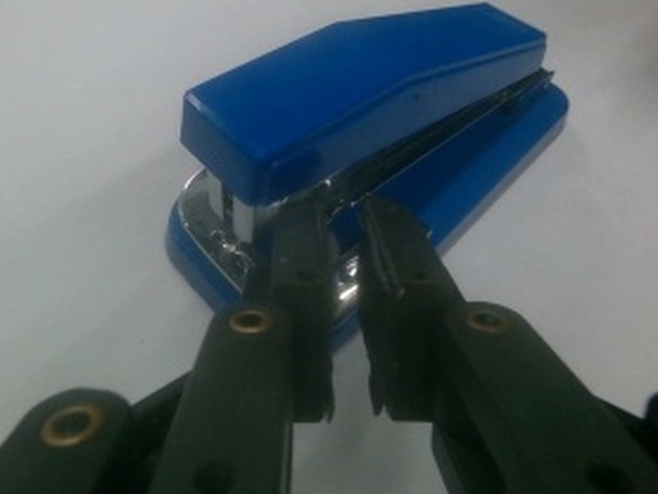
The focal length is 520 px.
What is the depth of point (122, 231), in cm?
14.3
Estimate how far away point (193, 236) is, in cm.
12.5
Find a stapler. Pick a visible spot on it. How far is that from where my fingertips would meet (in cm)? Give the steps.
Where the fingertips would meet: at (334, 243), depth ≈ 11.4 cm
Stapler: at (402, 108), depth ≈ 10.5 cm
Forward = object depth - fingertip depth = 10.5 - 11.4 = -0.9 cm
Right of the fingertips ≈ 1.3 cm
Down from the fingertips ≈ -2.8 cm
Distance = √(forward² + right² + down²) = √((-0.9)² + 1.3² + (-2.8)²) = 3.2 cm
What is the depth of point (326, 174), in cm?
8.7
